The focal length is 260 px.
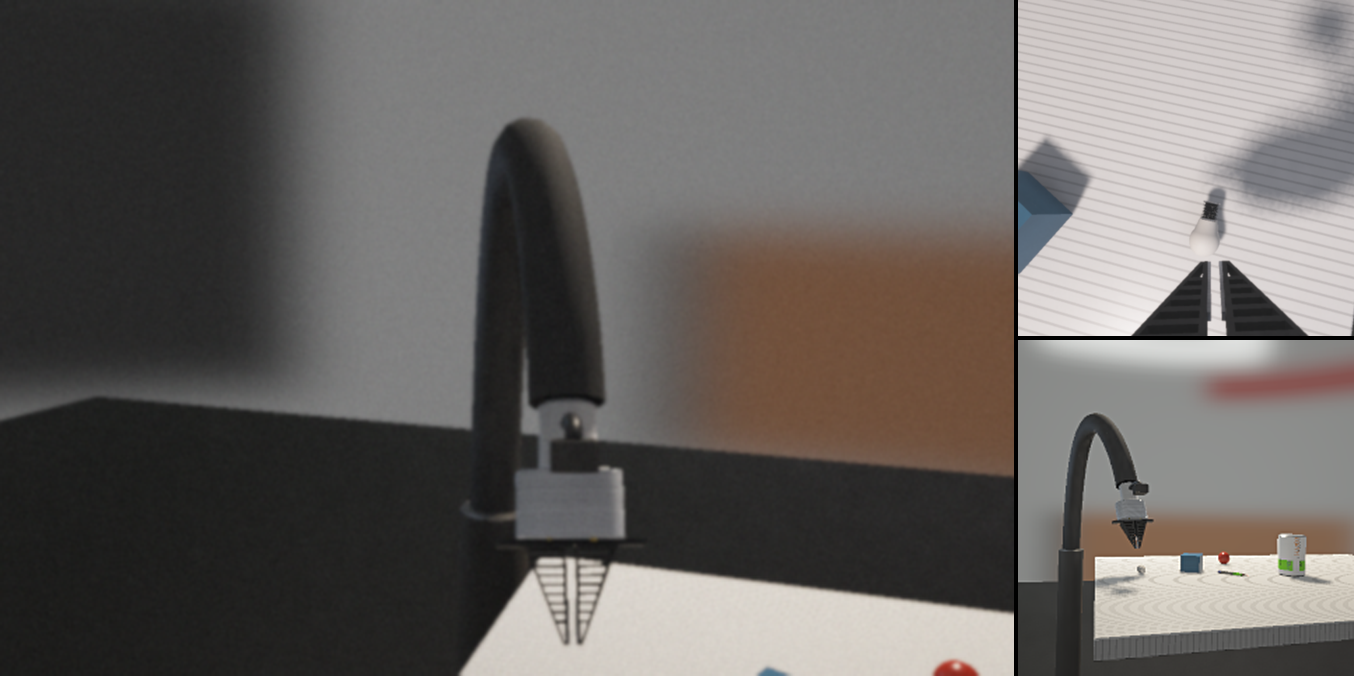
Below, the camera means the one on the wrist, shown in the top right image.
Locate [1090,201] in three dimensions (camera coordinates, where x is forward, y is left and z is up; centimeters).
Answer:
(22.1, 7.7, -2.7)

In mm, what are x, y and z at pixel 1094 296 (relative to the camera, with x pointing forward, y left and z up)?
(208, 69, -97)

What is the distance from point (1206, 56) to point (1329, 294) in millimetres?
219

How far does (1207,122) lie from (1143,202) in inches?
3.35

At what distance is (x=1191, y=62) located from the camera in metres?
0.230

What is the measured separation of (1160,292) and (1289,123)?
170 millimetres

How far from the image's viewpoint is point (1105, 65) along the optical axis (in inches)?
9.47

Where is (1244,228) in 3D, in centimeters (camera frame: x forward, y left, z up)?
(19.9, -4.7, -4.7)

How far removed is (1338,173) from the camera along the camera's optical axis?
0.195 meters

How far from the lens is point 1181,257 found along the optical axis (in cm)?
20.3

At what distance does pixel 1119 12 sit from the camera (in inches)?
9.78

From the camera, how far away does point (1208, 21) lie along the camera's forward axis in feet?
0.769

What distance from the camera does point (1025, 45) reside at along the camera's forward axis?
25.5 cm

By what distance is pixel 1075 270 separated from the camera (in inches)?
8.38

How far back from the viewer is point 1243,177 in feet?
0.676
